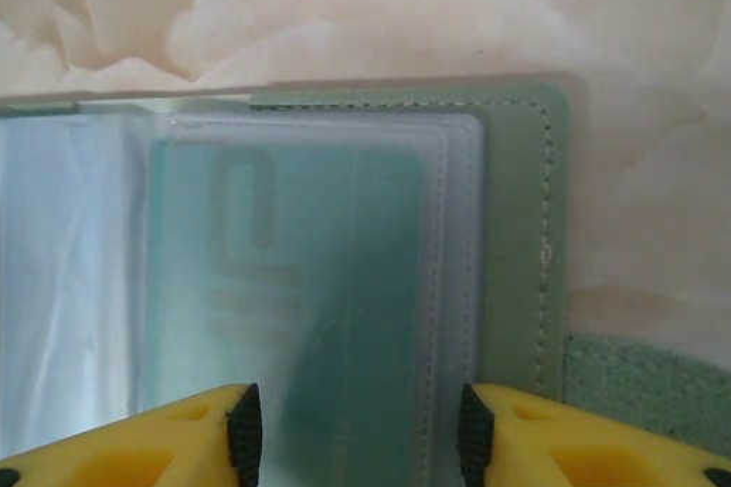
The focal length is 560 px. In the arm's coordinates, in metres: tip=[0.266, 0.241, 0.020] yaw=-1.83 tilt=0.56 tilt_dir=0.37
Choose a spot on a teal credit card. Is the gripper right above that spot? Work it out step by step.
Teal credit card: at (284, 248)
Where the gripper would land: (370, 402)
Offset right in the picture ≈ -0.016 m
Offset up in the picture ≈ 0.027 m
Picture right, in the arm's axes = (cos(yaw), sin(yaw)) = (cos(-1.83), sin(-1.83)) = (-0.256, -0.967)
Picture up, in the arm's axes = (-sin(yaw), cos(yaw)) = (0.967, -0.256)
Move = offset right * picture right + offset up * picture up = -0.016 * (-0.256, -0.967) + 0.027 * (0.967, -0.256) = (0.030, 0.009) m
Target = tip + move = (0.266, 0.241) + (0.030, 0.009) = (0.296, 0.250) m
Length of the move = sqrt(0.030^2 + 0.009^2) = 0.031 m
Lined up (within 0.02 m)? 0.031 >= 0.02, so no
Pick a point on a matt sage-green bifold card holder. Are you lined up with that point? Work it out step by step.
Matt sage-green bifold card holder: at (523, 116)
Where the gripper would land: (370, 402)
Offset right in the picture ≈ 0.025 m
Offset up in the picture ≈ 0.049 m
Picture right, in the arm's axes = (cos(yaw), sin(yaw)) = (cos(-1.83), sin(-1.83)) = (-0.256, -0.967)
Picture up, in the arm's axes = (-sin(yaw), cos(yaw)) = (0.967, -0.256)
Move = offset right * picture right + offset up * picture up = 0.025 * (-0.256, -0.967) + 0.049 * (0.967, -0.256) = (0.041, -0.037) m
Target = tip + move = (0.266, 0.241) + (0.041, -0.037) = (0.307, 0.204) m
Length of the move = sqrt(0.041^2 + (-0.037)^2) = 0.055 m
Lined up (within 0.02 m)? 0.055 >= 0.02, so no
